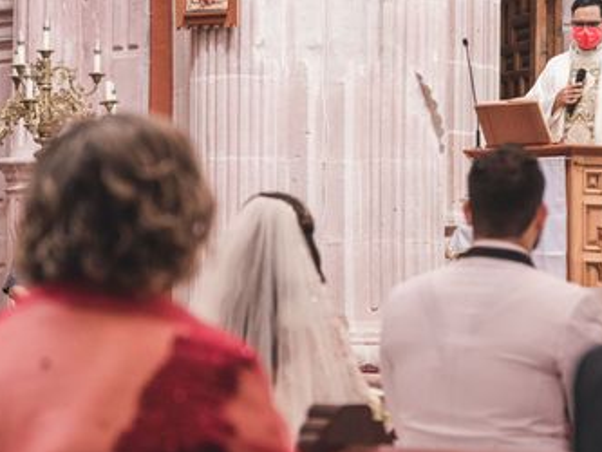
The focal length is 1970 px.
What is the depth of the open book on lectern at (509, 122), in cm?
972.7
